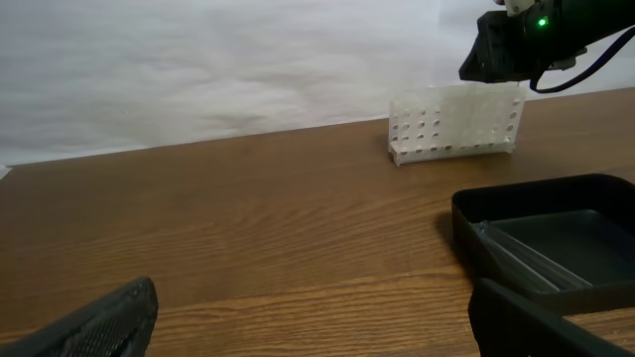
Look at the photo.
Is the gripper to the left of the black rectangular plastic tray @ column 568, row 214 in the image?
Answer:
yes
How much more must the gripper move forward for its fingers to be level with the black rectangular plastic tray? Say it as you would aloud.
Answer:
twenty-three centimetres
